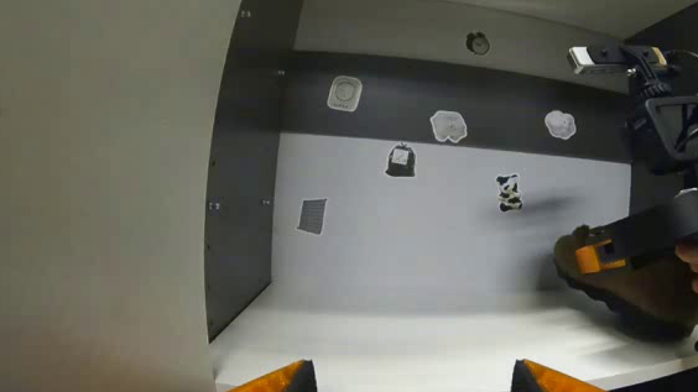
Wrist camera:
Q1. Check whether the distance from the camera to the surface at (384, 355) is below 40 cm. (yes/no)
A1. yes

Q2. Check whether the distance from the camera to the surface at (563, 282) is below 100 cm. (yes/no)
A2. yes

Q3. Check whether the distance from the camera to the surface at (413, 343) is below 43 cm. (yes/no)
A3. yes

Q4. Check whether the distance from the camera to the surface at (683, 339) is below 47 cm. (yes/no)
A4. yes

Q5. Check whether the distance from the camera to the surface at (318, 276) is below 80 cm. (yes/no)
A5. yes

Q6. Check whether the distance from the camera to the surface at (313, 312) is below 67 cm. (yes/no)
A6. yes

